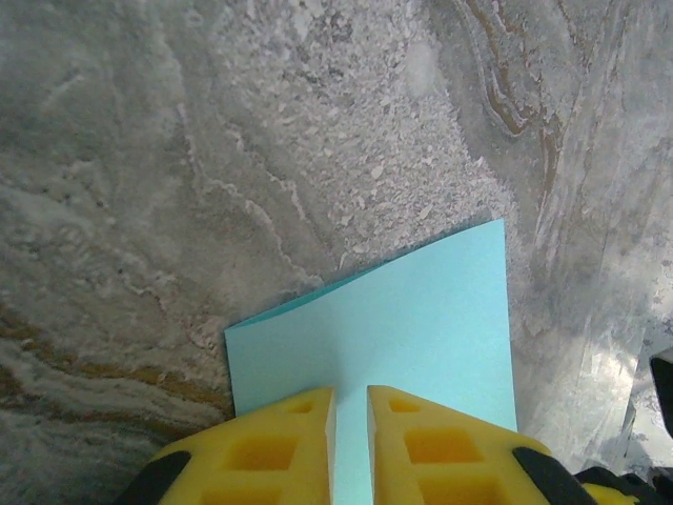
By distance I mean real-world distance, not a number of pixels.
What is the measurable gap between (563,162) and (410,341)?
0.377 feet

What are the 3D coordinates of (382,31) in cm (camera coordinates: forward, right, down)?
(8.4, 0.8, -4.6)

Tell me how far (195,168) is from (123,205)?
0.46 inches

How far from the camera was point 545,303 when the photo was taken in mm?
195

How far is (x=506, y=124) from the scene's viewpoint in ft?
0.430

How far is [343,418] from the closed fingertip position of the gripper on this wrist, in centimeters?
0.9

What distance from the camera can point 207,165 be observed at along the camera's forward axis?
0.210ft

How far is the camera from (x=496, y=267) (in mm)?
144

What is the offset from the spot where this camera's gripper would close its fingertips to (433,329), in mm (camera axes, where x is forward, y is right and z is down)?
(28, 26, -12)

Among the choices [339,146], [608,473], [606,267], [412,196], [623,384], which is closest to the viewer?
[339,146]

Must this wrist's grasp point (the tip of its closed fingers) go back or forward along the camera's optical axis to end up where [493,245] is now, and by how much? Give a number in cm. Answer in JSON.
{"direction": "forward", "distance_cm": 4.7}

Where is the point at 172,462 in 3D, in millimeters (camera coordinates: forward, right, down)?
(61, -25, 31)

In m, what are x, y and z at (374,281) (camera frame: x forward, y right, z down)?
(0.098, 0.008, 0.007)

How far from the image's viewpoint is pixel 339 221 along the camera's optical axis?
3.41 inches

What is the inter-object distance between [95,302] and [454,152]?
0.303ft

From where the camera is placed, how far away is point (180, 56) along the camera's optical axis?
5.8 cm

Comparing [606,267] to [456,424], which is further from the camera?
[606,267]

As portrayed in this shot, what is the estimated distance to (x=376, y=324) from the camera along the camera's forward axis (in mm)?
101

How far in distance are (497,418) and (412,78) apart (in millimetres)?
149

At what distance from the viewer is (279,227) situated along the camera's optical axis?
2.99 inches

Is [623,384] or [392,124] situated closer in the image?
[392,124]

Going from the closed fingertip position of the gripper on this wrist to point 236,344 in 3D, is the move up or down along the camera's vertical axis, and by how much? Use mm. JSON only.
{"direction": "up", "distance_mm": 19}

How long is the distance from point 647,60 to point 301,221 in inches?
10.50

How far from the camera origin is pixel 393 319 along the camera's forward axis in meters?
0.106

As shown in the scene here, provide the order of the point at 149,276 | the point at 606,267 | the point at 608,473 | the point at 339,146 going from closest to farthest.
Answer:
the point at 149,276
the point at 339,146
the point at 608,473
the point at 606,267

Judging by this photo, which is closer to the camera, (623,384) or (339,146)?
(339,146)
